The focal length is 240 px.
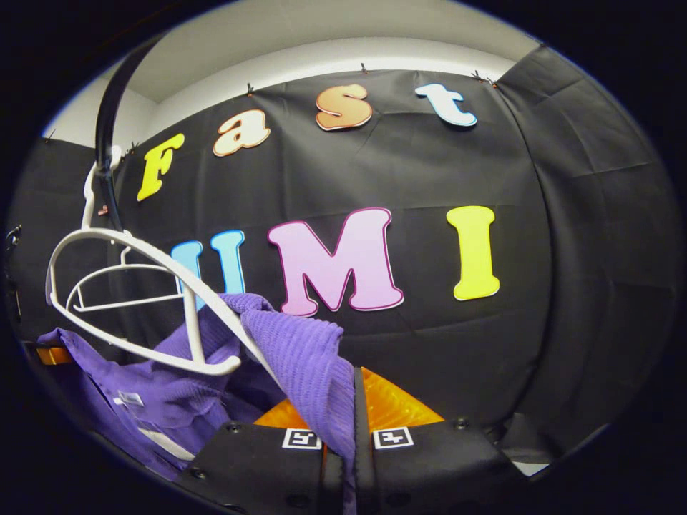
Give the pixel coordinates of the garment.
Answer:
[307, 357]

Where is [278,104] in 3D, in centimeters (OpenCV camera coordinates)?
(-24.9, -66.9, 66.2)

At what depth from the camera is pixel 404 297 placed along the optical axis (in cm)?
56.7

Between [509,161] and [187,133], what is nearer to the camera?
[509,161]

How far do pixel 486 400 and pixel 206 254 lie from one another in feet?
3.671

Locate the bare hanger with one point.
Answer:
(107, 290)

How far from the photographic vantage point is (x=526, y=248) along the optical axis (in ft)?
1.738

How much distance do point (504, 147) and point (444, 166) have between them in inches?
11.77

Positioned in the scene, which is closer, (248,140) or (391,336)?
(391,336)

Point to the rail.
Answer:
[107, 129]

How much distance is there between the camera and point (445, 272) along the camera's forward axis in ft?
1.831

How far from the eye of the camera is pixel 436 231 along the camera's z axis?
568mm

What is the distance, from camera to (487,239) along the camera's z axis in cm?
54.7

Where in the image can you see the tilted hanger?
(171, 300)

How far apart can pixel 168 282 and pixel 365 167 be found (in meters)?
0.823

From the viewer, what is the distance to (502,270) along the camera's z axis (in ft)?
1.759

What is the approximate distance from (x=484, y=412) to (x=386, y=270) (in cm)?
74.8

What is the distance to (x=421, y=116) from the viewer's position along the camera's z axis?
599 mm

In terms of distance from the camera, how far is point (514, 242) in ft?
1.756

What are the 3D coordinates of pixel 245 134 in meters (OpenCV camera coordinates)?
(-0.355, -0.506, 0.656)
